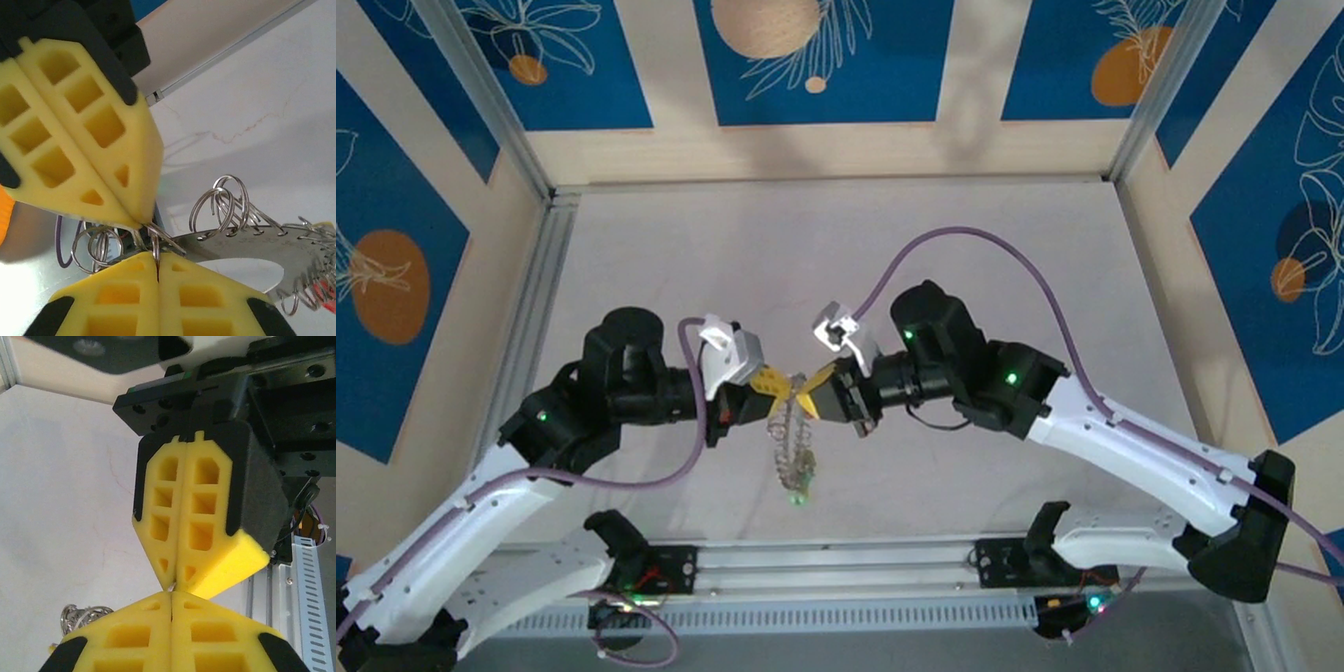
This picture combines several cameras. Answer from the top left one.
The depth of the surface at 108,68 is 8.3 cm.
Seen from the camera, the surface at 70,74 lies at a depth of 8.2 cm.
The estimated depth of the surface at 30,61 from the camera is 8.2 cm.
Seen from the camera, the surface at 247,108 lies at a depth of 48.9 cm.
